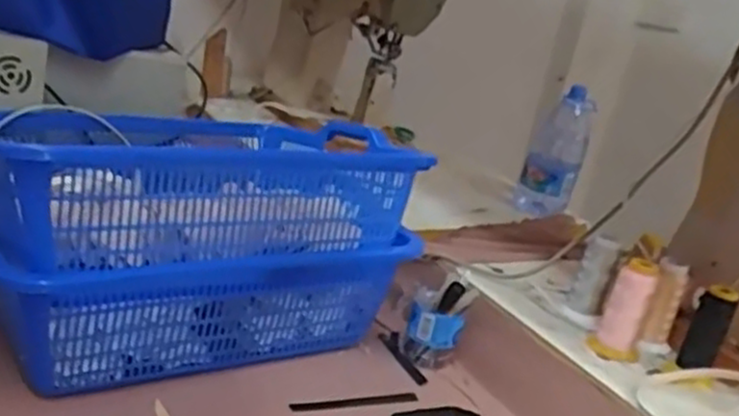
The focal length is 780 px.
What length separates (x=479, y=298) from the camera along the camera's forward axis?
1.013m

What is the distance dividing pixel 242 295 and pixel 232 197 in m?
0.121

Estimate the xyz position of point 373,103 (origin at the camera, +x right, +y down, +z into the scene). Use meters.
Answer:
(0.007, -0.237, 1.814)

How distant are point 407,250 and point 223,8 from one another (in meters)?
1.360

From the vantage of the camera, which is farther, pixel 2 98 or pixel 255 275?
pixel 2 98

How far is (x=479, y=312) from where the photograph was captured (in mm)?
1013

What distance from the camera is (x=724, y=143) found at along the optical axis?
1040 mm

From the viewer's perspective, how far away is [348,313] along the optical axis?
0.986m

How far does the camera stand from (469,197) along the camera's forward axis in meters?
1.525

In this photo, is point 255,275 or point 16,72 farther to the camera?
point 16,72

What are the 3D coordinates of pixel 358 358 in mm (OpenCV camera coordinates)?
(-15, 197, 1009)

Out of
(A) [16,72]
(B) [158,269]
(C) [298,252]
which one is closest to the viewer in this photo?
(B) [158,269]

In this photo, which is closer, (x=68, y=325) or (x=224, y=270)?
(x=68, y=325)

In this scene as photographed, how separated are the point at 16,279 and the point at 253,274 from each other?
0.254 m

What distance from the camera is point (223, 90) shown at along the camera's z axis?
1950mm

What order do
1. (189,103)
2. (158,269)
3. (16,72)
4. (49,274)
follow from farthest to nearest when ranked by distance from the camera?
(189,103)
(16,72)
(158,269)
(49,274)

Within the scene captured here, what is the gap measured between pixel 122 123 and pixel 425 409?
0.623 meters

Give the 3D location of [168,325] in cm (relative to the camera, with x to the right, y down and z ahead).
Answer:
(-22.2, 12.9, 83.6)

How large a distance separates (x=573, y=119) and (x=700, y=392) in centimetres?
67.3

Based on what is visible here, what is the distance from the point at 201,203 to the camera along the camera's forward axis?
0.803 metres

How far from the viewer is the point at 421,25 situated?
5.573 feet

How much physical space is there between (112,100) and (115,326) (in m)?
0.570

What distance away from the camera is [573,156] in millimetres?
1464
